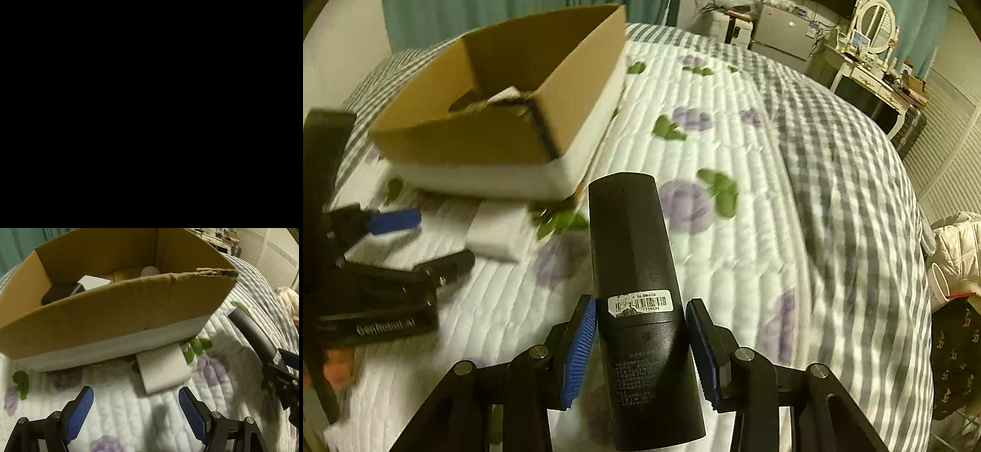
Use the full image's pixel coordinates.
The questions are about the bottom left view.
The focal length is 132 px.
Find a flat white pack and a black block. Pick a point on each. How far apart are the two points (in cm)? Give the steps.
Flat white pack: at (163, 370), depth ≈ 13.1 cm
Black block: at (63, 293), depth ≈ 14.6 cm
Offset in the image plane ≈ 16.0 cm
Depth offset = 14.6 − 13.1 = 1.5 cm
Distance = √(offset in the image plane² + depth offset²) = √(16.0² + 1.5²) = 16.1 cm
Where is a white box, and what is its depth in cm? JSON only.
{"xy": [94, 281], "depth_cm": 17.5}
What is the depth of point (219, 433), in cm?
5.5
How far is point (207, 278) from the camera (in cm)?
6.4
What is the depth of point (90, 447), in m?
0.103
